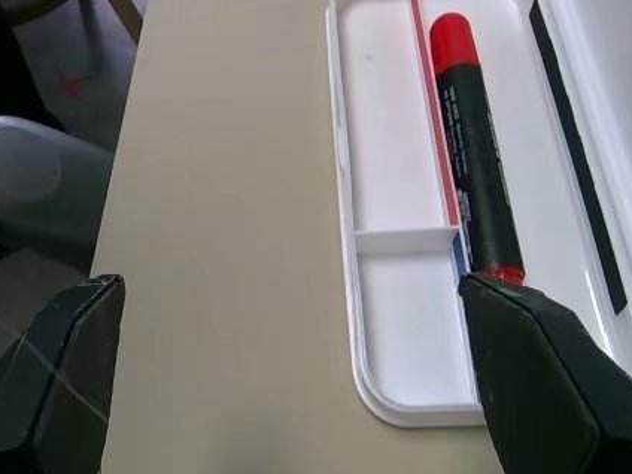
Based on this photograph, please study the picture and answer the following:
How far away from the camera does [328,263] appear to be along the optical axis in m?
0.22

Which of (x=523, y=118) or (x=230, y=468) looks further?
(x=523, y=118)

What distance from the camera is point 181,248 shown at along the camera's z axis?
22.3 centimetres

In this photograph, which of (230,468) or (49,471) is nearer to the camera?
(49,471)

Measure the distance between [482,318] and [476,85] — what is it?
0.14 meters

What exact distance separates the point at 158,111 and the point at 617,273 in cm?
18.9

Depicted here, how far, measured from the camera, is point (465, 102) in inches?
9.16

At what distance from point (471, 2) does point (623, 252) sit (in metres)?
0.13

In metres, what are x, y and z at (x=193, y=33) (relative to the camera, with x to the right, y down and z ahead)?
(-0.059, -0.097, 0.278)

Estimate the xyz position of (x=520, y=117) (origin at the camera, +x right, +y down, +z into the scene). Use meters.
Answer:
(0.080, -0.047, 0.243)

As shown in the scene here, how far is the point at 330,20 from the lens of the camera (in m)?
0.27

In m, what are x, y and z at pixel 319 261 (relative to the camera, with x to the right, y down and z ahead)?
(0.001, 0.009, 0.219)

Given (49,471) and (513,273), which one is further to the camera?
(513,273)

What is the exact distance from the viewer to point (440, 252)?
0.21 meters

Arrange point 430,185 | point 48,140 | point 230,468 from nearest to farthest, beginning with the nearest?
point 230,468
point 430,185
point 48,140

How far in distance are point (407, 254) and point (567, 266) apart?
5.4 cm

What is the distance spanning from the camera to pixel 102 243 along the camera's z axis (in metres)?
0.22

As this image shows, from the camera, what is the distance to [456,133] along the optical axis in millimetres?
227

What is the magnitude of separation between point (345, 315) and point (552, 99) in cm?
12.2

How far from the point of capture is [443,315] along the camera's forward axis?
204 mm

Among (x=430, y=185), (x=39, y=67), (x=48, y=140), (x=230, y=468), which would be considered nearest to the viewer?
(x=230, y=468)

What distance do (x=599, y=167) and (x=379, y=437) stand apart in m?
0.12

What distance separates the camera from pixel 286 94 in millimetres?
258
